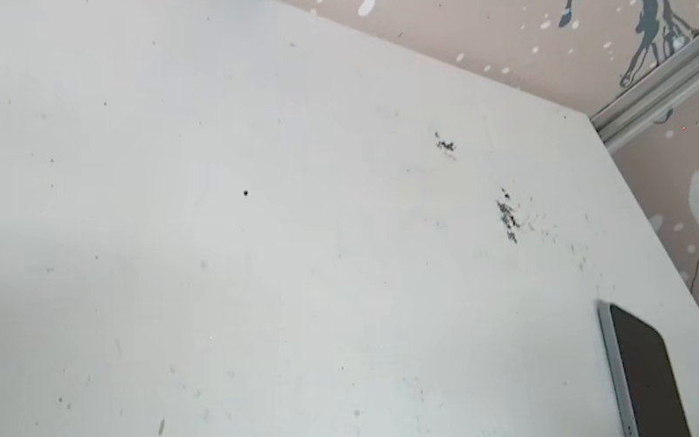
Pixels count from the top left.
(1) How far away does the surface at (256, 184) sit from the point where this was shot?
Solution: 45.7 cm
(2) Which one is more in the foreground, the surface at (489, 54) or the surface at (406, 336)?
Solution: the surface at (406, 336)
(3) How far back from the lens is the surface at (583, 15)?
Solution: 79.8 cm
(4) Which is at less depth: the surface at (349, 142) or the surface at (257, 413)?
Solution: the surface at (257, 413)
